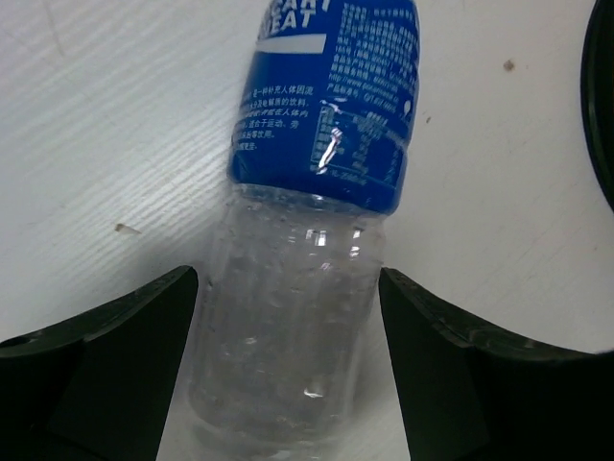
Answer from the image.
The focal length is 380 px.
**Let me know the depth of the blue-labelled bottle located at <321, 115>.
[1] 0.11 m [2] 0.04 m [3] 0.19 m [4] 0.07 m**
1

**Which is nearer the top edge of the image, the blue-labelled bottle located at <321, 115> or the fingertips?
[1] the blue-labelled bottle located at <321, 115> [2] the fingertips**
1

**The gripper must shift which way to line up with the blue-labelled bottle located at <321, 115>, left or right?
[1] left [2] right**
2

